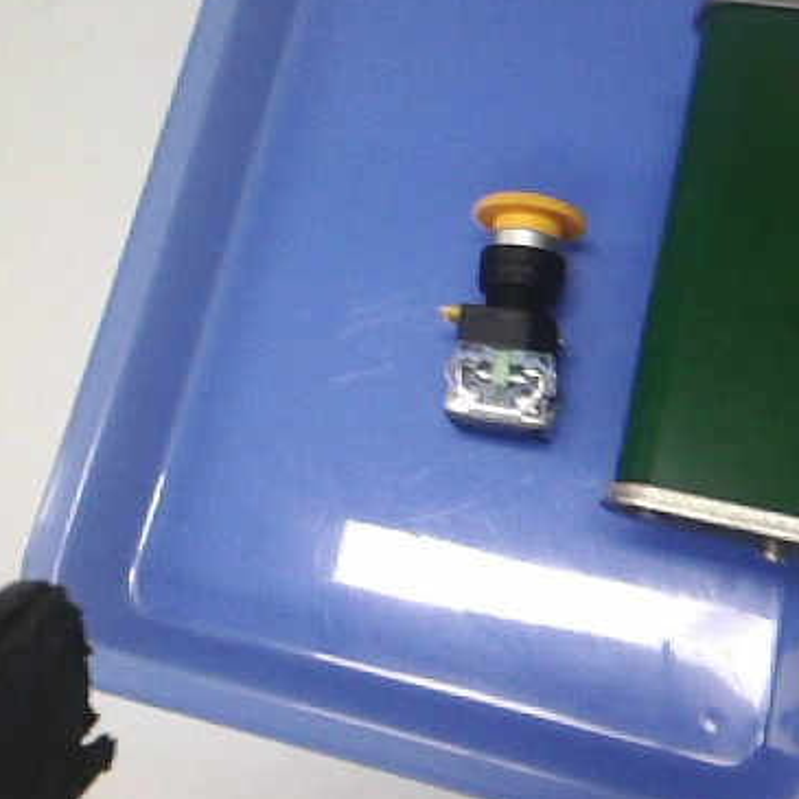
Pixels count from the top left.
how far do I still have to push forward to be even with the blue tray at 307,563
Approx. 0.223 meters.
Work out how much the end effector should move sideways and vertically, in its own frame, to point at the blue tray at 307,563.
Shift 0.045 meters to the left and 0.106 meters down.
